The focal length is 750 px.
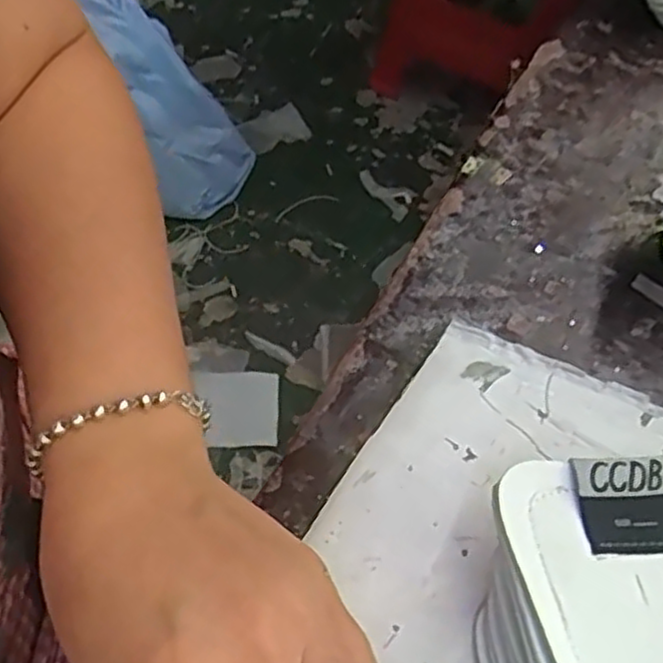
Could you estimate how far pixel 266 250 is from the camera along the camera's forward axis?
4.323 ft

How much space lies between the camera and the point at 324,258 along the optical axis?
4.293ft

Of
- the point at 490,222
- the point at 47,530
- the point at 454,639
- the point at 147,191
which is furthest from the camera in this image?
the point at 490,222

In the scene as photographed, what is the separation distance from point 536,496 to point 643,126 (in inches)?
11.01

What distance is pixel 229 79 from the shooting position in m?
1.576

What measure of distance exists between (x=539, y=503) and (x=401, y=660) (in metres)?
0.070

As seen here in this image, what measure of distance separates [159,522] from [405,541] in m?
0.098

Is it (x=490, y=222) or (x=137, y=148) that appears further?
(x=490, y=222)

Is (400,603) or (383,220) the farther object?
(383,220)

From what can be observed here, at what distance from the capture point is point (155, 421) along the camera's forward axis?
24.1cm

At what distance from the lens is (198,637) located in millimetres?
182

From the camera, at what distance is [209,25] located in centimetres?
171.3

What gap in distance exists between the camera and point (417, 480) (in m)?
0.283

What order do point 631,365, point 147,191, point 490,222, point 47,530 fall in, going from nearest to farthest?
1. point 47,530
2. point 147,191
3. point 631,365
4. point 490,222

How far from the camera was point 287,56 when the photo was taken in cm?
165.5

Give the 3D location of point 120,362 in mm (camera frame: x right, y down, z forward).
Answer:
(-72, 11, 252)

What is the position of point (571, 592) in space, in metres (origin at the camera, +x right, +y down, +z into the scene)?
(0.073, 0.080, 0.225)

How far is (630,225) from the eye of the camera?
0.395 metres

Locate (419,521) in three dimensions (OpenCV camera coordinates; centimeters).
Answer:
(3.2, 7.1, 27.3)

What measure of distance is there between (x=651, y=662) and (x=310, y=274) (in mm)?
1105

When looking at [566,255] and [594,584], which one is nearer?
[594,584]

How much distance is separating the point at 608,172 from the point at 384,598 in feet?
0.882

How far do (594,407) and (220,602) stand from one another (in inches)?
7.06
